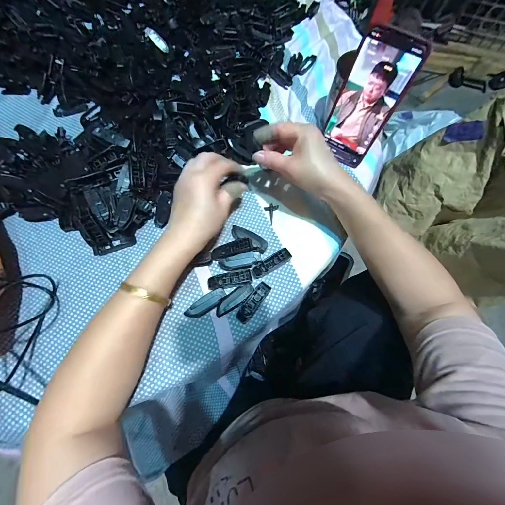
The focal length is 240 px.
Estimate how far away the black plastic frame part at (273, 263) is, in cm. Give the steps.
Edge pixels: (252, 276), (289, 252)
True size ~ 5.9 cm
Size in pixels = sqrt((289 - 252)**2 + (276 - 252)**2) = 44 px
Depth = focal length * true size / size in pixels = 240 * 5.9 / 44 = 32.2 cm
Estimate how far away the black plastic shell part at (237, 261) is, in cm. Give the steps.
Edge pixels: (218, 265), (260, 258)
True size ~ 5.6 cm
Size in pixels = sqrt((260 - 218)**2 + (265 - 258)**2) = 43 px
Depth = focal length * true size / size in pixels = 240 * 5.6 / 43 = 31.3 cm
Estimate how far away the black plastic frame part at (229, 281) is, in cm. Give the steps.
Edge pixels: (207, 283), (251, 275)
True size ~ 5.9 cm
Size in pixels = sqrt((251 - 207)**2 + (283 - 275)**2) = 45 px
Depth = focal length * true size / size in pixels = 240 * 5.9 / 45 = 31.5 cm
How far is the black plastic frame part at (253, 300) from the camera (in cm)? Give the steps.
Edge pixels: (265, 283), (239, 321)
True size ~ 5.9 cm
Size in pixels = sqrt((265 - 239)**2 + (321 - 283)**2) = 46 px
Depth = focal length * true size / size in pixels = 240 * 5.9 / 46 = 30.8 cm
